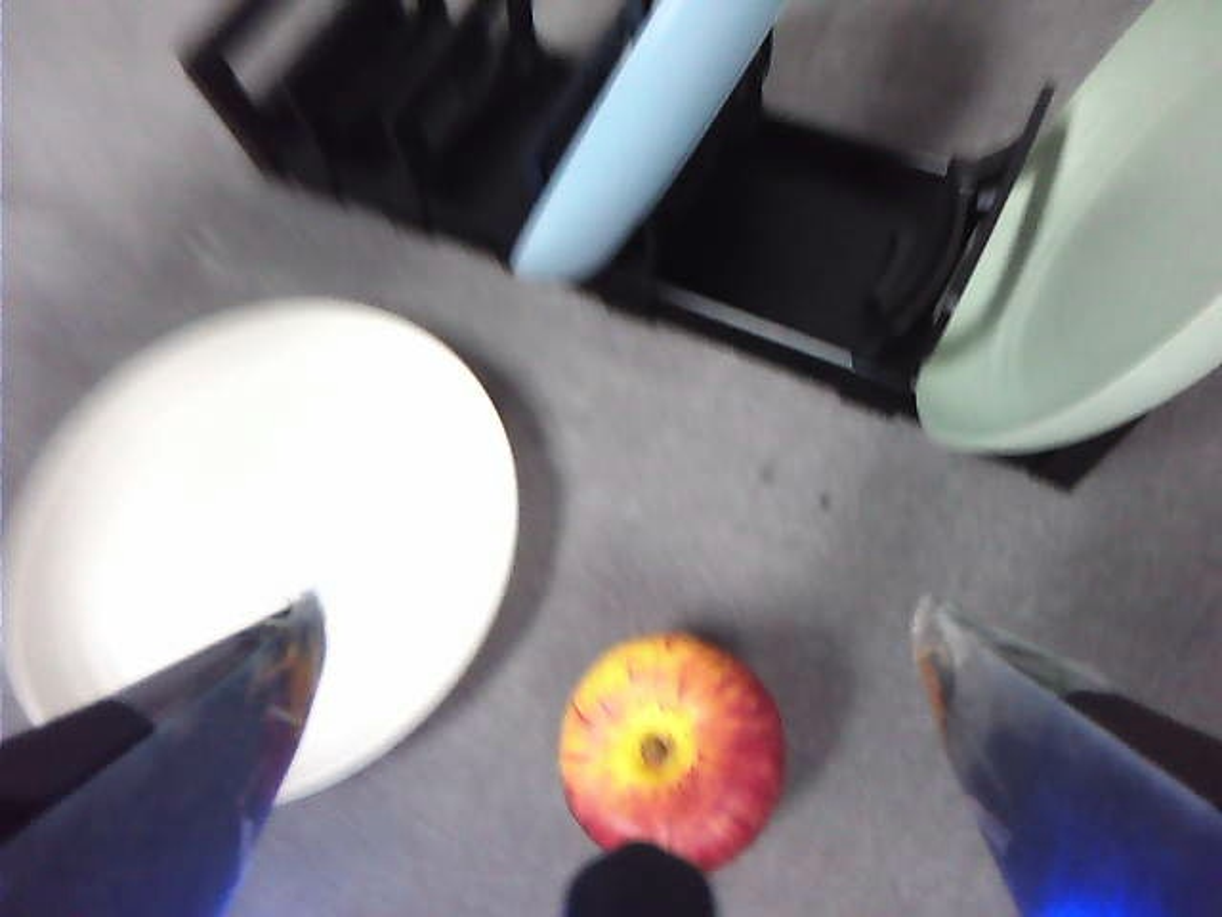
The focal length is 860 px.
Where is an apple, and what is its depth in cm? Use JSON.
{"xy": [673, 736], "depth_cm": 25.0}
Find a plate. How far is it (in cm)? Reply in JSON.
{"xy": [294, 447], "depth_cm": 36.4}
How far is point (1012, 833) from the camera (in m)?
0.10
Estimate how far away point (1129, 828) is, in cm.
8.0
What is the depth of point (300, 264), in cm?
40.8
